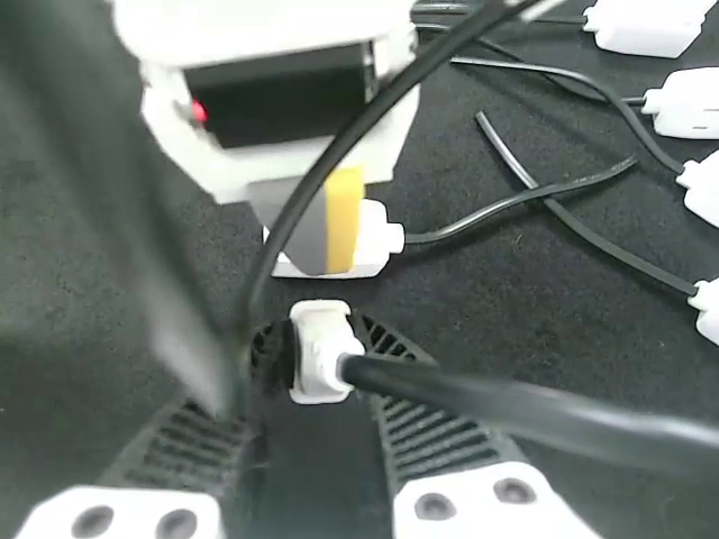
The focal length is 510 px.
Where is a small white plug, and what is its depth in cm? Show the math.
Pixel: (704, 302)
Opposite edges: (703, 281), (703, 336)
Span in the image = 336 − 281 = 55 px
Actual span ≈ 2.3 cm
Distance from the camera = focal length × actual span / span in the image = 510 × 2.3 / 55 = 21.3 cm
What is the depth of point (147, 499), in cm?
7.5
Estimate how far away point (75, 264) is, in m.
0.200
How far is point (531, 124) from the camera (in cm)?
25.0
